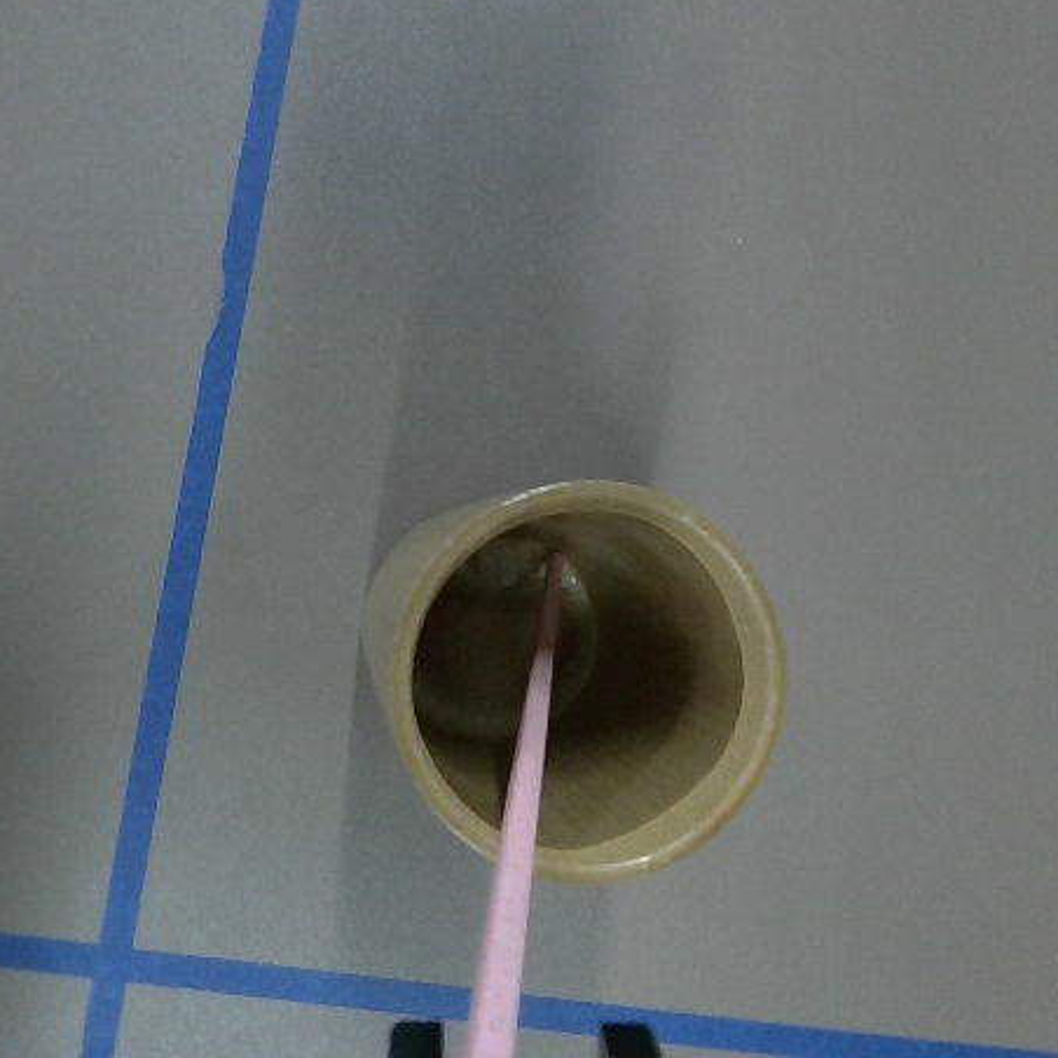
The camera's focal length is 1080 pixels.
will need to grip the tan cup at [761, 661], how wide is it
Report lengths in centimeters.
8.2
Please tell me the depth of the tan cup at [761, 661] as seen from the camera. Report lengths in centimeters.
22.5
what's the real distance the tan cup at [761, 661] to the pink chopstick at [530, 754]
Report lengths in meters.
0.053
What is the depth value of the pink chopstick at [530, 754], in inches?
9.2
